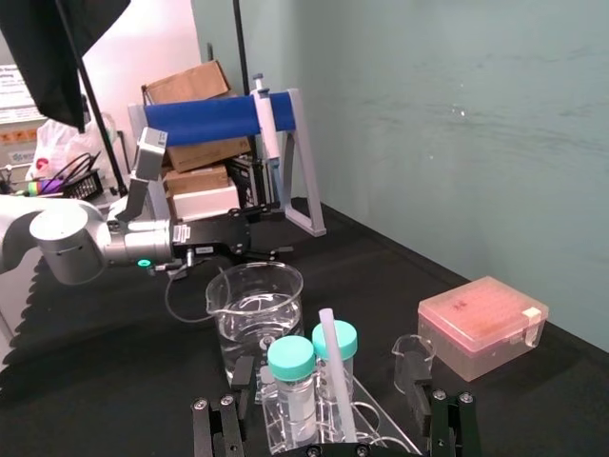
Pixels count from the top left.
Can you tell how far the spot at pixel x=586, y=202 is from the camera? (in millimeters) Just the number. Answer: 654
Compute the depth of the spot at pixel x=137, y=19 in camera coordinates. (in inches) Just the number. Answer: 91.7
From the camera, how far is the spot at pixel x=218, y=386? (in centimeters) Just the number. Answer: 40.9
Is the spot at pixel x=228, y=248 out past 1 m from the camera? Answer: No.
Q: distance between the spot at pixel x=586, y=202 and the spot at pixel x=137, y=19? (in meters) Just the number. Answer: 2.630
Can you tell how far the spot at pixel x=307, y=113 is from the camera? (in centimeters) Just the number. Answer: 144.3
